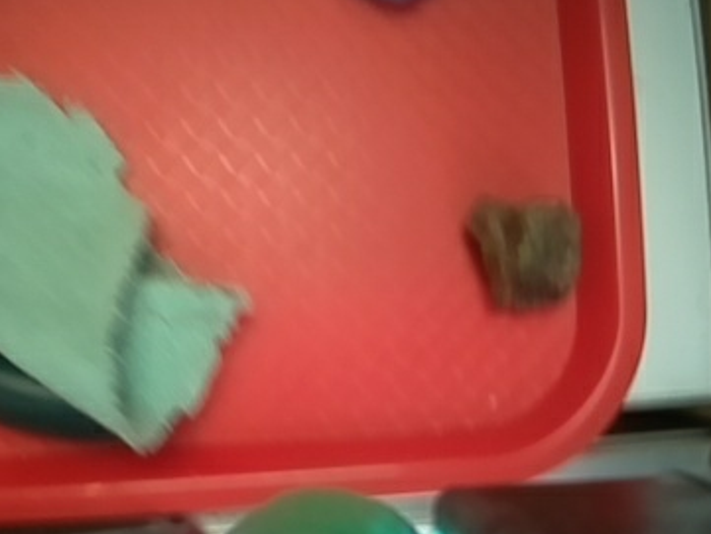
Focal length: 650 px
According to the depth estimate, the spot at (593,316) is 224 millimeters from the camera.
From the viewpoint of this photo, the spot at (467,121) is 231 millimeters away.
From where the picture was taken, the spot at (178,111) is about 216 millimeters away.
